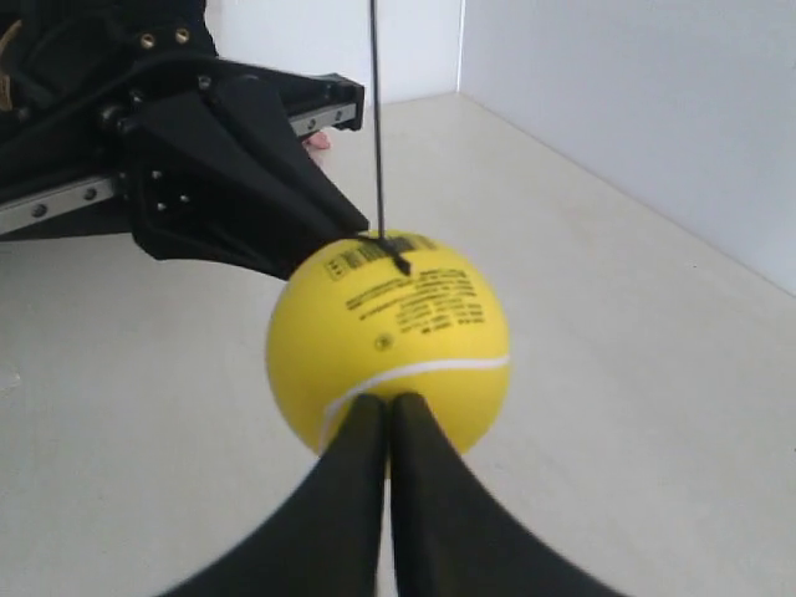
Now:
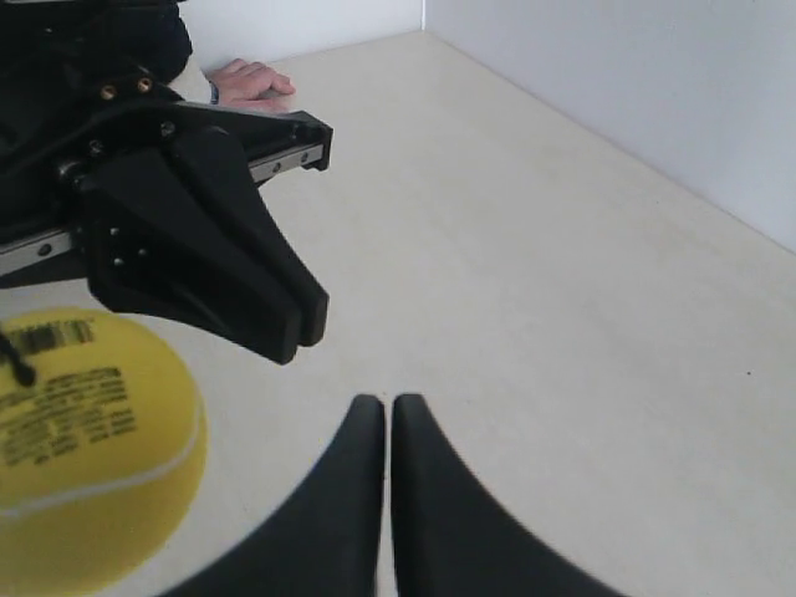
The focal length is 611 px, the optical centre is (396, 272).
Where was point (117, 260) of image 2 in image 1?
moved
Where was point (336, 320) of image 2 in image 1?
hidden
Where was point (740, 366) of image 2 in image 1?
[790, 420]
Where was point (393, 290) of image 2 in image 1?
hidden
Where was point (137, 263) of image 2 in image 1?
moved
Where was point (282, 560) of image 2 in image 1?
on the gripper
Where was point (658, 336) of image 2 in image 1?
[701, 385]
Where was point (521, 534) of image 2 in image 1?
on the gripper
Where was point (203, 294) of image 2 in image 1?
moved
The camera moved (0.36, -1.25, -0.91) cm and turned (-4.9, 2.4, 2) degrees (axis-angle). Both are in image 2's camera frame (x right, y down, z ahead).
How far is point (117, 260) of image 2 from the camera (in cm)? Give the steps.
In image 1: it moved, so can't triangulate
Depth by eye ~ 17.6 cm
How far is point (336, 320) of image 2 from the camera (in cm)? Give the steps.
In image 1: hidden, so can't triangulate
Depth by eye ~ 45.8 cm
